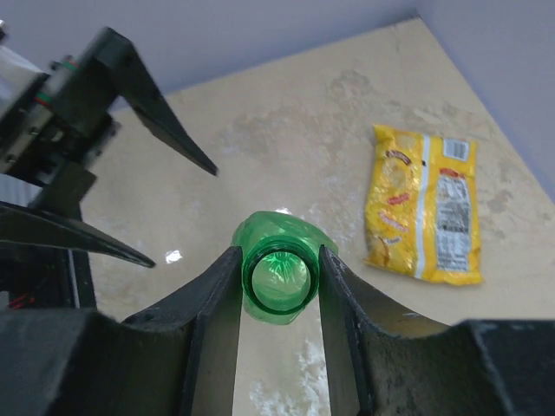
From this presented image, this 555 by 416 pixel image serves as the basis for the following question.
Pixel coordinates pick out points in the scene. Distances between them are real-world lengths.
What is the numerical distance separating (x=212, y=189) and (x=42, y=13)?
0.333 meters

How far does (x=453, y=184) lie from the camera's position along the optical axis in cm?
51.3

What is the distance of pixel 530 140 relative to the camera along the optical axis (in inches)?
20.93

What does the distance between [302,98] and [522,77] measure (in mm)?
344

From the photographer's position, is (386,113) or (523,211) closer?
(523,211)

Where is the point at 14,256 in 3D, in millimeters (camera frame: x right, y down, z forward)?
(-343, 54, 428)

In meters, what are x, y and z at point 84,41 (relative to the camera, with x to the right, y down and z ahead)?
(-0.308, -0.265, 0.519)

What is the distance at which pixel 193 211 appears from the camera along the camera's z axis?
0.540 m

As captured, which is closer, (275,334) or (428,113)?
(275,334)

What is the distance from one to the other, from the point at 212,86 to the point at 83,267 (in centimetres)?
37.8

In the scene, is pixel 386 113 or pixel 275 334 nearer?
pixel 275 334

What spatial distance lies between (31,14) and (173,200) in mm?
315

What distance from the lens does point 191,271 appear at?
1.659 ft

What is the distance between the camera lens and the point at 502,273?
489mm

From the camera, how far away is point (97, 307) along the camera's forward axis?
0.491 m

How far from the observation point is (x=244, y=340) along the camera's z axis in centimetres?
46.9

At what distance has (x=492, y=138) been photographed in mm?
568

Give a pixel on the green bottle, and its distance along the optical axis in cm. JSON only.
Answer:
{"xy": [277, 282], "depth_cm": 14.0}
